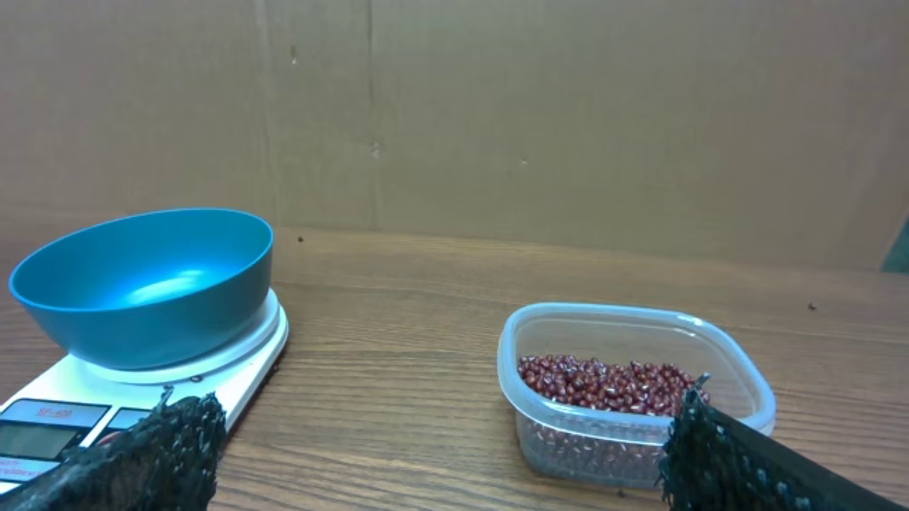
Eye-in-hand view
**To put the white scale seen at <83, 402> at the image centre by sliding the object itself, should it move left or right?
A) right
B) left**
A

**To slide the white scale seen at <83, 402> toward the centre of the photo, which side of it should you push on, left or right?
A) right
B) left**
B

